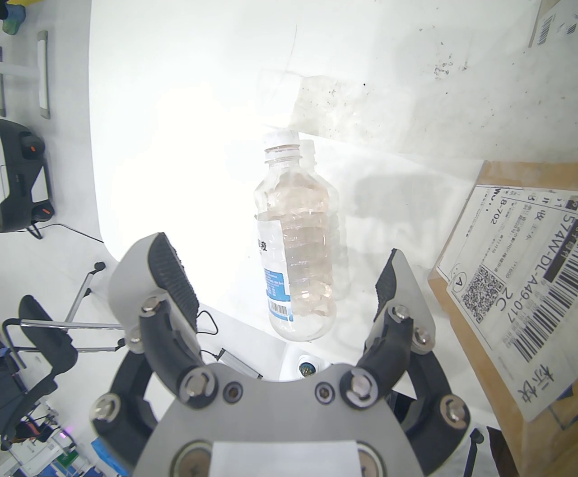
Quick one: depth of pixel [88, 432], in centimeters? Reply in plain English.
The depth is 246 centimetres.
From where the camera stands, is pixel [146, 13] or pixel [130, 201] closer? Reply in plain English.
Pretty sure it's pixel [146, 13].
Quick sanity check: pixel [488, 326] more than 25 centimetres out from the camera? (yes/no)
No
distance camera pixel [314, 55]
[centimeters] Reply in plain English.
Looks like 17 centimetres.
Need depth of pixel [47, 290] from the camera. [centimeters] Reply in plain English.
Its depth is about 188 centimetres.
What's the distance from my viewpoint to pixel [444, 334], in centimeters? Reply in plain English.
It's about 21 centimetres away.
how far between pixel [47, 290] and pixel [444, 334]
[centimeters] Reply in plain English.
That's roughly 293 centimetres.
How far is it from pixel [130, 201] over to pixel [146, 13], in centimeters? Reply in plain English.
Somewhere around 22 centimetres.
